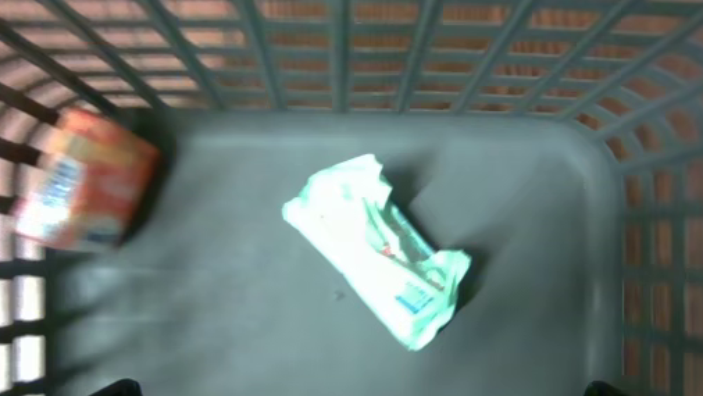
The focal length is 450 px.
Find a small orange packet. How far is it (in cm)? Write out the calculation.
Pixel: (74, 211)
Edge pixels: (55, 247), (116, 125)
Size in pixels = sqrt((116 - 55)^2 + (247 - 125)^2) = 136 px
True size: about 7.6 cm
Distance from the camera = focal length * true size / size in pixels = 450 * 7.6 / 136 = 25.1 cm
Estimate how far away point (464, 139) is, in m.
0.299
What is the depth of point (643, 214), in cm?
26.8
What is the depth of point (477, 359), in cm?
29.6
